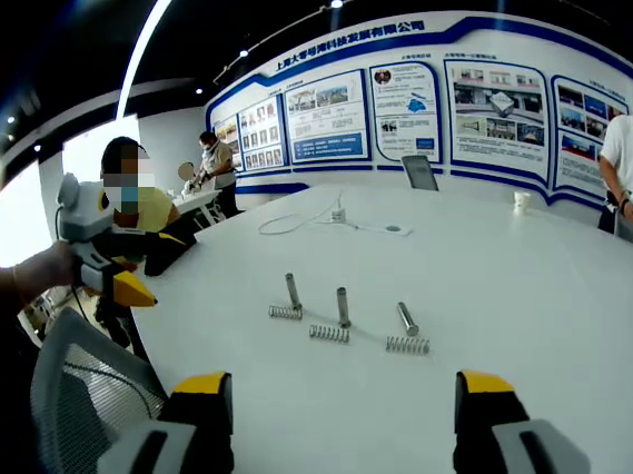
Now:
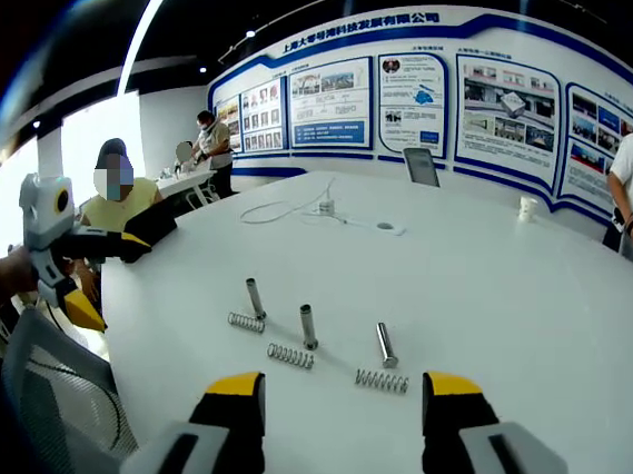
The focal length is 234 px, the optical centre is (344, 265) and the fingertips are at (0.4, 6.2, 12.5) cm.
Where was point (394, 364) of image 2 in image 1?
[416, 332]
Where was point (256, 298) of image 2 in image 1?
[294, 291]
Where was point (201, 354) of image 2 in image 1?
[247, 342]
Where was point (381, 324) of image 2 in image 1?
[401, 303]
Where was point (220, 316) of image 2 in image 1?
[261, 310]
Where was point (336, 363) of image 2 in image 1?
[366, 336]
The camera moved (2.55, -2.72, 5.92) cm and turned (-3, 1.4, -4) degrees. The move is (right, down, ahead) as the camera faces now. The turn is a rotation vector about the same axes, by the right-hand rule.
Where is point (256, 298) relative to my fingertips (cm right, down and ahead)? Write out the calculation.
Match in image 1: (294, 291)
Lens distortion: too large to triangulate
Depth ≈ 27.1 cm
Right of the camera ≈ -10.8 cm
Down from the camera ≈ 4.1 cm
From the fingertips = (right, down, depth) − fingertips = (-10.8, 4.1, 27.1) − (0.4, 6.2, 12.5) = (-11.2, -2.1, 14.6) cm
Between the fingers? no
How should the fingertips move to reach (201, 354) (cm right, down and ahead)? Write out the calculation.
Match in image 1: (247, 342)
Lens distortion: too large to triangulate
Depth ≈ 22.8 cm
Right of the camera ≈ -17.1 cm
Down from the camera ≈ 10.7 cm
From the fingertips = (right, down, depth) − fingertips = (-17.1, 10.7, 22.8) − (0.4, 6.2, 12.5) = (-17.5, 4.5, 10.3) cm
Between the fingers? no
